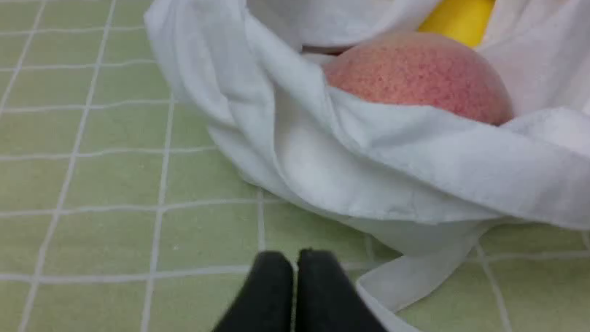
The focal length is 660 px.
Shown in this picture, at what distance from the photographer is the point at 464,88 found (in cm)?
22.2

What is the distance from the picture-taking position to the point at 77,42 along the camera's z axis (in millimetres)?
386

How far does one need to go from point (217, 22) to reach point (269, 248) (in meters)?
0.117

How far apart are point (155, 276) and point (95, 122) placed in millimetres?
105

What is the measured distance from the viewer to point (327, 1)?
0.283 metres

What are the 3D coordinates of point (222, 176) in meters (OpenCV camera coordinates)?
(-0.034, 0.005, 0.310)

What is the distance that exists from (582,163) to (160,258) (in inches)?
6.59

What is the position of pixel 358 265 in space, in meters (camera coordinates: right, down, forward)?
(0.026, 0.041, 0.277)

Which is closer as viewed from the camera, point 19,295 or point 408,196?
point 408,196

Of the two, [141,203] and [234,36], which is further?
[141,203]

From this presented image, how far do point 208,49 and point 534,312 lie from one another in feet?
0.534

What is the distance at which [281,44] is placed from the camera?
0.618 feet

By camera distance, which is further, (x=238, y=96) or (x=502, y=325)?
(x=502, y=325)

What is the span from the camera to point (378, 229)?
0.702 feet

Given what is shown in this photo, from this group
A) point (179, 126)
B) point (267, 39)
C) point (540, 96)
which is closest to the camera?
point (267, 39)

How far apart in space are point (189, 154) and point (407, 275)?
0.123 m

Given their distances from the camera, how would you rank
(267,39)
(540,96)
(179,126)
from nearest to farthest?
1. (267,39)
2. (540,96)
3. (179,126)

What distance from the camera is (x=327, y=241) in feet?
0.935

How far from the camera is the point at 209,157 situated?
0.319m

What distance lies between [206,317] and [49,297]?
6.4 cm

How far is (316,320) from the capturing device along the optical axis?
0.092 metres

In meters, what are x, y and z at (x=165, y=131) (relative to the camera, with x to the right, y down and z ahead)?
(-0.066, -0.017, 0.332)

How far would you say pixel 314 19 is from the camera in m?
0.279
